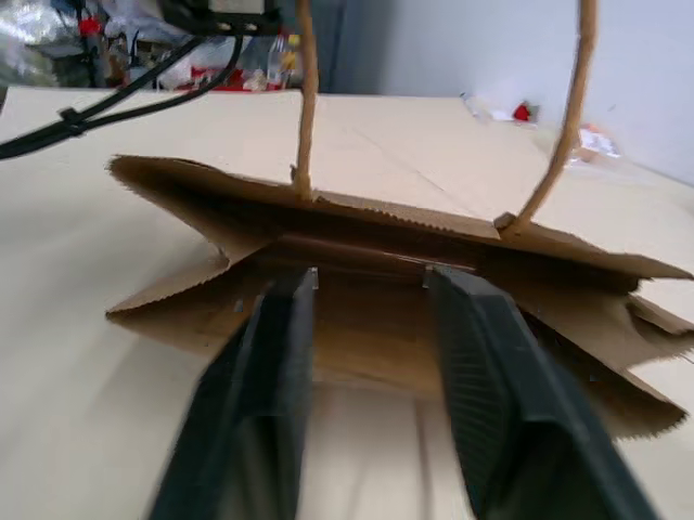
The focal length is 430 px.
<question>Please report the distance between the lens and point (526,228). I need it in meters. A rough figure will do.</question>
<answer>0.16 meters.</answer>
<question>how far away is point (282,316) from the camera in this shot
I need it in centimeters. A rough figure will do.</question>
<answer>7 centimeters.</answer>
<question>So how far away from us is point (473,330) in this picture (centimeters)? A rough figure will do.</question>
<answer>7 centimeters.</answer>
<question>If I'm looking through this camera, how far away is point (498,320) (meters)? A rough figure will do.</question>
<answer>0.07 meters.</answer>
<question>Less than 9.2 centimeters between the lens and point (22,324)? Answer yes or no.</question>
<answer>No.</answer>
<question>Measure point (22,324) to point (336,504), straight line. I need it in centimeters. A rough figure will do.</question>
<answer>17 centimeters.</answer>
